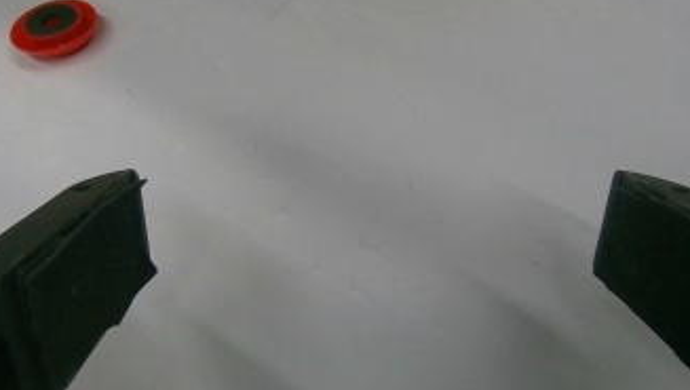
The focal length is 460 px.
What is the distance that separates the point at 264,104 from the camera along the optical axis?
143mm

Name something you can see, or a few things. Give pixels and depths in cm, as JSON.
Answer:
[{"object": "disc", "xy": [53, 26], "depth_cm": 15.1}]

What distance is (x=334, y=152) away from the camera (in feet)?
0.438

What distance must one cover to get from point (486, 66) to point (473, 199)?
53 mm

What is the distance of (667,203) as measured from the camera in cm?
7.6

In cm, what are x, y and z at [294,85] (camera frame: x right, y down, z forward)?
(-1.7, -3.6, 14.7)

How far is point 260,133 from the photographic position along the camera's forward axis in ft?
0.449

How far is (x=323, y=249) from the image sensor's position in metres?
0.118

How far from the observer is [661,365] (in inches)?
4.08

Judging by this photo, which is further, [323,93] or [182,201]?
[323,93]

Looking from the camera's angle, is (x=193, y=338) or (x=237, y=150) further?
(x=237, y=150)

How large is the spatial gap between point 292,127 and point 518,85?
0.074 metres

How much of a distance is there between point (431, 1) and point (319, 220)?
10.1 cm

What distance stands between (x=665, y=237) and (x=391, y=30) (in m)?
0.113

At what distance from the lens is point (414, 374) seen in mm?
102

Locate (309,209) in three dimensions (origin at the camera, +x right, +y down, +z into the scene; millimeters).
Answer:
(-10, 4, 123)

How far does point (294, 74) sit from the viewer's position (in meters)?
0.150

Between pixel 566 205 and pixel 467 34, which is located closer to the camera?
pixel 566 205
